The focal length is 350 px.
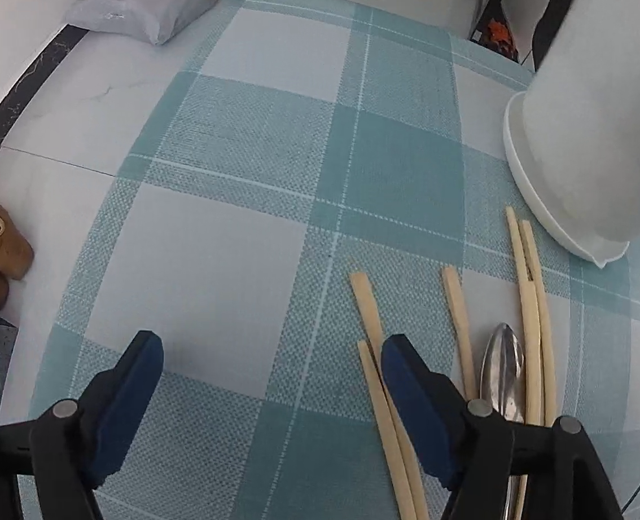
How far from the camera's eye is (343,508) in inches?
4.29

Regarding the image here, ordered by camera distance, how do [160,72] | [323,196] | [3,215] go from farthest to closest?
1. [160,72]
2. [3,215]
3. [323,196]

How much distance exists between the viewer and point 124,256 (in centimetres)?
12.4

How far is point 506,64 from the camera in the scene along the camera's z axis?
209mm

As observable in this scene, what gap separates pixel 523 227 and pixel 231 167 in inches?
5.76

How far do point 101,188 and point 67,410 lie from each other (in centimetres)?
64.3

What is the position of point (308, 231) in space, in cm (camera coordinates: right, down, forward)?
(-0.4, -1.2, 14.1)

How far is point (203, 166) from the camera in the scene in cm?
14.2

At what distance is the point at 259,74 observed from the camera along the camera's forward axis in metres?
0.164

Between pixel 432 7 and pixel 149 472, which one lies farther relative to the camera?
pixel 432 7

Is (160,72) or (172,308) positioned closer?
(172,308)

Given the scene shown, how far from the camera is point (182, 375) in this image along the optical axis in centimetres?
11.6

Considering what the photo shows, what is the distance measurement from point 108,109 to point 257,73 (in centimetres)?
67.3

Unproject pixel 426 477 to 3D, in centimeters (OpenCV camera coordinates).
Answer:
(4.6, 8.7, 11.6)

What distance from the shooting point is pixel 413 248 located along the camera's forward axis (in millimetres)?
146

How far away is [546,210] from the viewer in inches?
5.76

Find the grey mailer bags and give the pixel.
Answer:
(152, 0)

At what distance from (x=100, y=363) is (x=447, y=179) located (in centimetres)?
17.5
